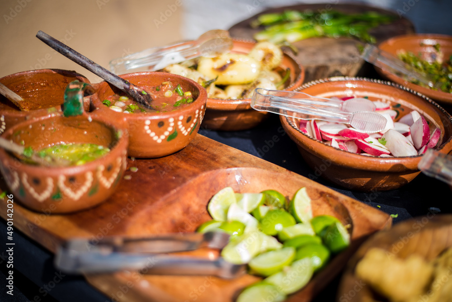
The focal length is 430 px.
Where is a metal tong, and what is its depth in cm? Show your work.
Location: (147, 255)
Edges: (56, 255), (245, 266)
Apparent span = √((245 - 56)² + (266 - 255)²) = 189 px
Actual span ≈ 16.1 cm
Depth = focal length · actual span / apparent span = 430 · 16.1 / 189 = 36.6 cm
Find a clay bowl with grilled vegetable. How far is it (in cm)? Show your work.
Location: (240, 81)
Edges: (207, 93), (298, 62)
Apparent span = √((298 - 207)² + (93 - 62)²) = 96 px
Actual span ≈ 13.9 cm
Depth = focal length · actual span / apparent span = 430 · 13.9 / 96 = 62.3 cm
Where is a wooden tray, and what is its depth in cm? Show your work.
Location: (331, 48)
Edges: (232, 35), (413, 31)
Apparent span = √((413 - 232)² + (35 - 31)²) = 181 px
Actual span ≈ 34.9 cm
Depth = focal length · actual span / apparent span = 430 · 34.9 / 181 = 82.9 cm
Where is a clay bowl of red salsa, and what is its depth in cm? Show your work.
Location: (160, 120)
Edges: (93, 103), (201, 118)
Apparent span = √((201 - 93)² + (118 - 103)²) = 109 px
Actual span ≈ 12.2 cm
Depth = focal length · actual span / apparent span = 430 · 12.2 / 109 = 48.1 cm
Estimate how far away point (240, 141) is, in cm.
59.5
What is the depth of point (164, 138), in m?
0.464
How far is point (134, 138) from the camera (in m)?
0.456
